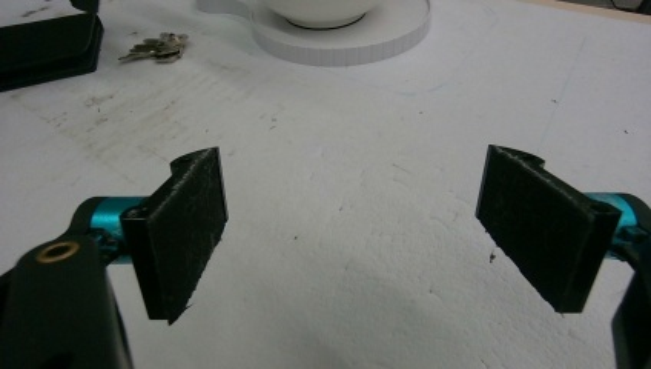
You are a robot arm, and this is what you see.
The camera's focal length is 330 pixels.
depth of the keys near (154, 48)
Report lengths in cm. Tell me briefly.
Around 30.2 cm.
Give the depth of the spot at (536, 332) relative to the camera. Report lengths in cm. Tell me briefly.
The depth is 12.5 cm.
Camera-to-spot at (338, 53) range? Report lengths in cm. Tell me briefly.
About 25.9 cm.
The keys near (154, 48) and the spot at (444, 59): distance? Report lengths in cm. Tell me briefly.
About 25.5 cm.
The spot at (237, 232) vs the spot at (444, 59), which is nearer the lens? Tell me briefly.
The closer one is the spot at (237, 232).
Checking: how far is the spot at (536, 332) from the spot at (237, 232)? Report lengths in cm. Tell me briefly.
Looks like 13.4 cm.
